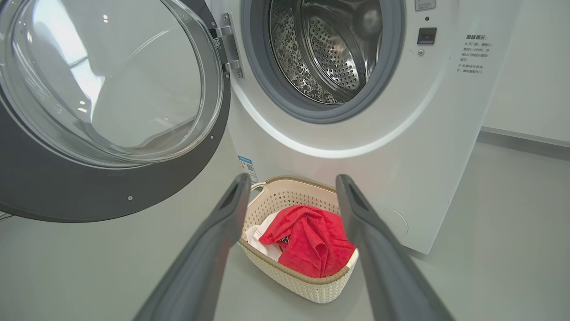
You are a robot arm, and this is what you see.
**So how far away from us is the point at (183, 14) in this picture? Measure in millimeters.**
392 millimeters

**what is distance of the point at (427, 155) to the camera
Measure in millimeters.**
380 millimeters

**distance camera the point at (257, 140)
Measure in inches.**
24.2 inches

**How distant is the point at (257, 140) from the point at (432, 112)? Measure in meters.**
0.413 meters

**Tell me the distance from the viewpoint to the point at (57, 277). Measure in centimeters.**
63.7 centimeters

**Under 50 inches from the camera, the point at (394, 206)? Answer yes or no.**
yes

